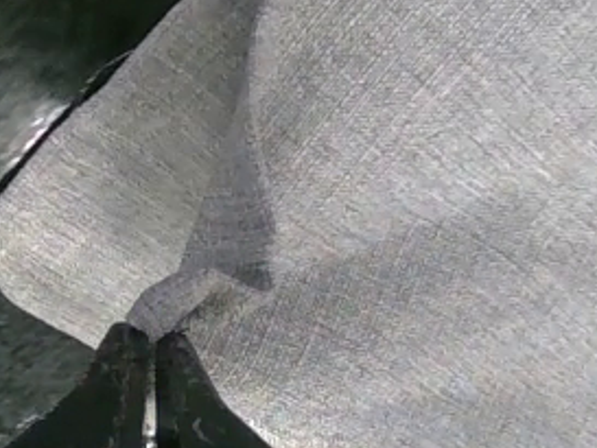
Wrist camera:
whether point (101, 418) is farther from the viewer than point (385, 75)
No

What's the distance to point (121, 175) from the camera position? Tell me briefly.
Somewhere near 17.9 centimetres.

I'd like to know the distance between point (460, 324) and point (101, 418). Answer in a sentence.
My estimate is 12.9 centimetres.

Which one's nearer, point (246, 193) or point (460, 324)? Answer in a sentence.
The closer one is point (246, 193).

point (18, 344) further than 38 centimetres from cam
No

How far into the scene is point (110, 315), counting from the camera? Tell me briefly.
Roughly 19.9 centimetres from the viewpoint.

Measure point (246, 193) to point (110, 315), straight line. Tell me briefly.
Around 4.6 centimetres.

